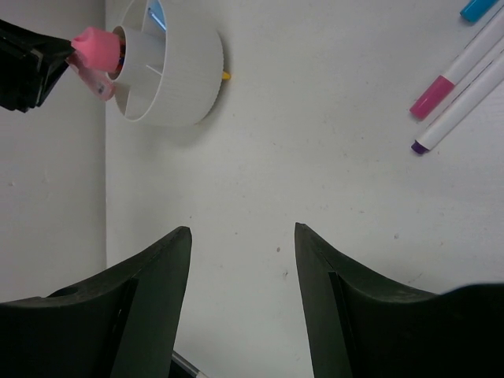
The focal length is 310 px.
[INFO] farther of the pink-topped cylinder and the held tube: the held tube
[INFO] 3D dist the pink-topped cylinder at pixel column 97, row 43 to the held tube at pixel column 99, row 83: 59 millimeters
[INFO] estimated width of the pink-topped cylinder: 50 millimeters
